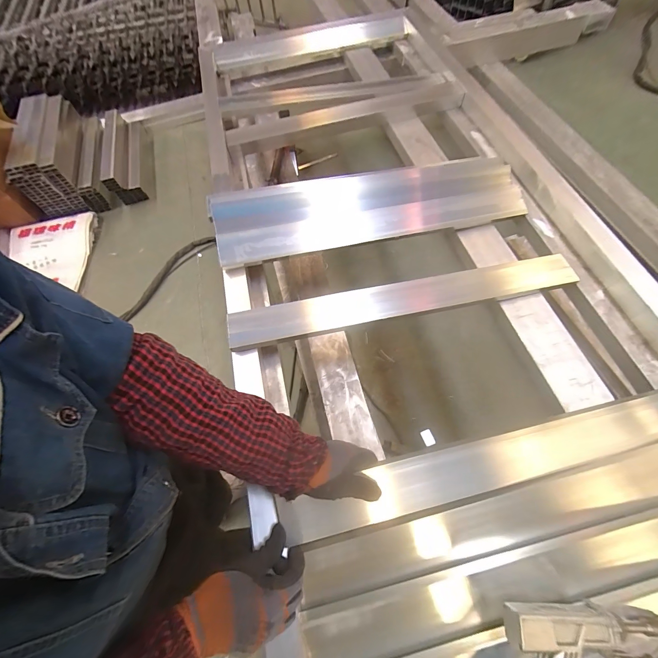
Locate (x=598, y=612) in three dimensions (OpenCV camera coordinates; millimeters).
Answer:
(343, 361, 399)

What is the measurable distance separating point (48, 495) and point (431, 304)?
61.2cm

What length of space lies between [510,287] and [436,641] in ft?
2.033

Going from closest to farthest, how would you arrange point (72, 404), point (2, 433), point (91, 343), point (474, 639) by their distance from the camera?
point (2, 433) → point (72, 404) → point (91, 343) → point (474, 639)

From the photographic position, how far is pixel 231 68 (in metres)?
1.250

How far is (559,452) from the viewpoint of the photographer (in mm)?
509

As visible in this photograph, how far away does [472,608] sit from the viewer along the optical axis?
44.7 centimetres

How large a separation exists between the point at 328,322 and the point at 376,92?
34.41 inches

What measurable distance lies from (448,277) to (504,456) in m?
0.363

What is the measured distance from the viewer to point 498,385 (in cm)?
131.9

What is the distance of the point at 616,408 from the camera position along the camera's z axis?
52.5cm

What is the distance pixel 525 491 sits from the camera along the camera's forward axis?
1.619 feet

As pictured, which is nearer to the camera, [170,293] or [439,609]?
[439,609]

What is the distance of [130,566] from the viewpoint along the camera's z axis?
260 millimetres

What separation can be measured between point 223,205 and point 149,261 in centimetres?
152.4

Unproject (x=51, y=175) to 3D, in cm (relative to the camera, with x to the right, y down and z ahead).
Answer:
(-152.2, -84.0, 171.8)

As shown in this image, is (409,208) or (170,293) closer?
(409,208)

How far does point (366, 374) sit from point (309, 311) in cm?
83.8

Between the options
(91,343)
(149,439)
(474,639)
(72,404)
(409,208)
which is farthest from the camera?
(409,208)

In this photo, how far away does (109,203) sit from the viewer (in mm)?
1892

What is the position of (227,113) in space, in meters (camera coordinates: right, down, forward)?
(-0.327, -0.691, 1.004)

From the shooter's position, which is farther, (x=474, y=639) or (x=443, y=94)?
(x=443, y=94)

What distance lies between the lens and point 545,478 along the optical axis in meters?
0.502
